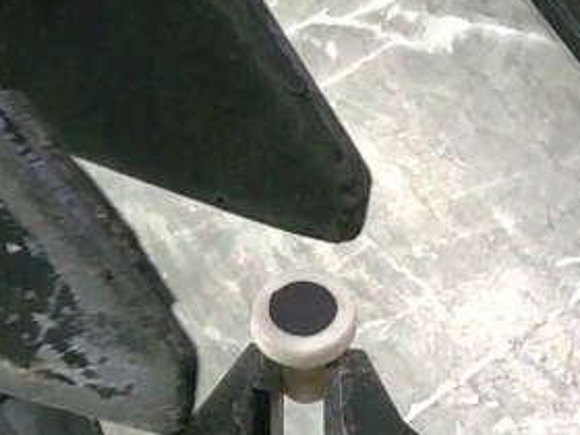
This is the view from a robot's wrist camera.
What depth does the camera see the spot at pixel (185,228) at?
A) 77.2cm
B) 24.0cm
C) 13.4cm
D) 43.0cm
D
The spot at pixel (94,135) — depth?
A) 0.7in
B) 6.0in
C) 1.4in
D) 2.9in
B
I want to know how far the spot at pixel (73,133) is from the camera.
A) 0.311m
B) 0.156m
B
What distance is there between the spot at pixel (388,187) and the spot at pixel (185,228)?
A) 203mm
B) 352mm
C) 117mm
C
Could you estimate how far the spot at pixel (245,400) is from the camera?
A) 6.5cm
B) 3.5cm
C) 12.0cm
C
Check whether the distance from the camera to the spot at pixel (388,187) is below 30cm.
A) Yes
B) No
B
